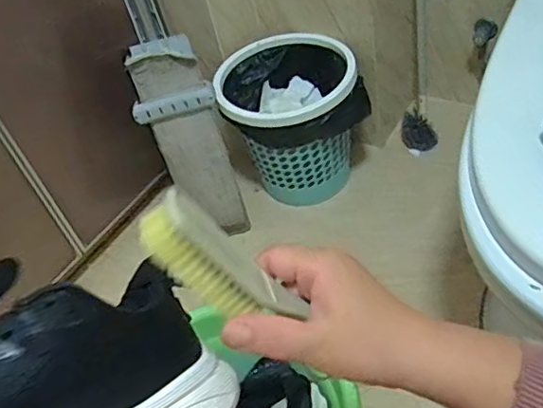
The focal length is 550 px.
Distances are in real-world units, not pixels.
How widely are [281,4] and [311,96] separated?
192mm

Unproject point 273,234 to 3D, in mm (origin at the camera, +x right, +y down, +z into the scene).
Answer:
(7, 62, 1144)

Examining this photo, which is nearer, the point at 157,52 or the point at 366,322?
the point at 366,322

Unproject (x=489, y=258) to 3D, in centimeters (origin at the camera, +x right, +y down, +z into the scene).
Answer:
(21.9, 5.5, 53.5)

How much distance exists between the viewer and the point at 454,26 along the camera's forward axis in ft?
3.573

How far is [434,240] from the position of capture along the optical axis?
1011 mm

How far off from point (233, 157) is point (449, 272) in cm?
49.5

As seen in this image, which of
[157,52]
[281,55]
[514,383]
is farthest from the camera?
[281,55]

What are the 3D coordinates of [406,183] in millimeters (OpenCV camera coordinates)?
(294, -44, 1172)

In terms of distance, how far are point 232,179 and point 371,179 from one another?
0.318 m

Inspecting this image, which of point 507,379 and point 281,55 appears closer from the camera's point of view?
point 507,379

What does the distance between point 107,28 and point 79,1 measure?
64 mm

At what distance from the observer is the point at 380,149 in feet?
3.850

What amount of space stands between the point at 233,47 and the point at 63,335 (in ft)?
3.003

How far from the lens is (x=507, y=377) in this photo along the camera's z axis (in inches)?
12.05

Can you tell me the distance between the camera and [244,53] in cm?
106.3

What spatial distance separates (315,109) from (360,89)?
0.328 ft

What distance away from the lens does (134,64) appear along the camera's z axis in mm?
932

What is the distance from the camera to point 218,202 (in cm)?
106.2

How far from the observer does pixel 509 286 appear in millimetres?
515

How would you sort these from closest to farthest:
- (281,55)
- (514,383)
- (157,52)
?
(514,383)
(157,52)
(281,55)

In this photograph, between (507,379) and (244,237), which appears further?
(244,237)

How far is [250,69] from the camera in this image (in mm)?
1076
